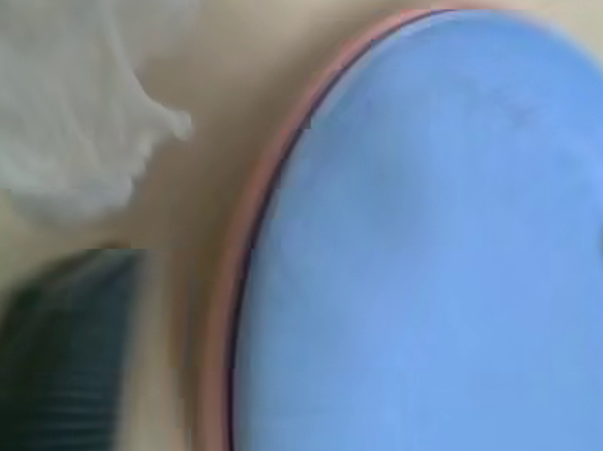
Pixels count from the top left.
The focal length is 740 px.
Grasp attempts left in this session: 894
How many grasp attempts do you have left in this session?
894 grasp attempts
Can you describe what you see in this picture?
A blurry close-up shows a big rounded blue surface with a pinkish-orange rim, with some white material and a dark object to its left on a beige surface.
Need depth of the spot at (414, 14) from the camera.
About 21 cm
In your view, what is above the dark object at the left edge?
Some white material is above the dark object.
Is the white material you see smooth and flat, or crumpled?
It looks crumpled.
